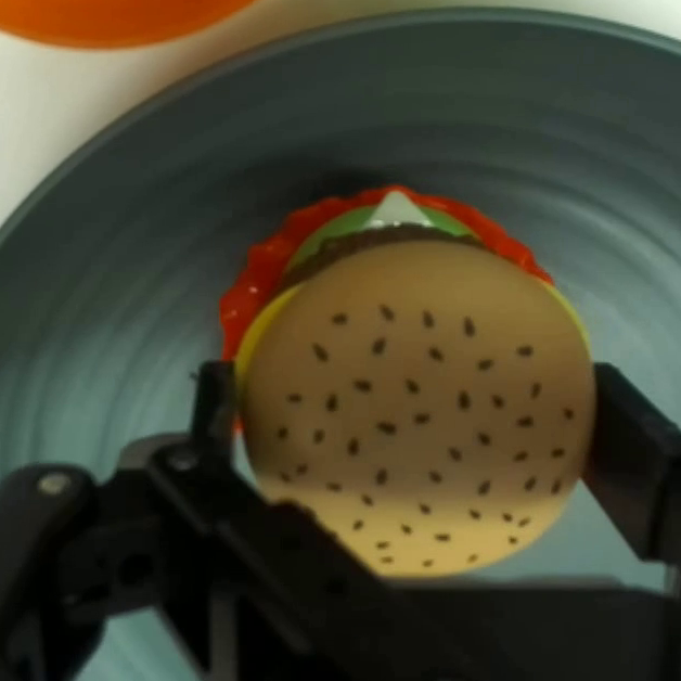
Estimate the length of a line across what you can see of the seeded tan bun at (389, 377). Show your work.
Physical span ≈ 6.4 cm
Opposite edges: (275, 298), (565, 500)
Span in the image = sqrt((565 - 275)^2 + (500 - 298)^2) = 353 px
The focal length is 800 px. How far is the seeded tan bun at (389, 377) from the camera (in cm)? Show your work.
Distance = focal length * physical span / span in the image = 800 * 6.4 / 353 = 14.5 cm
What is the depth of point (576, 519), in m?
0.22
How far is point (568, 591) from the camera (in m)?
0.10
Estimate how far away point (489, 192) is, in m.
0.19
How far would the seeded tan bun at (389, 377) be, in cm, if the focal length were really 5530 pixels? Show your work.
Distance = focal length * physical span / span in the image = 5530 * 6.4 / 353 = 100.3 cm
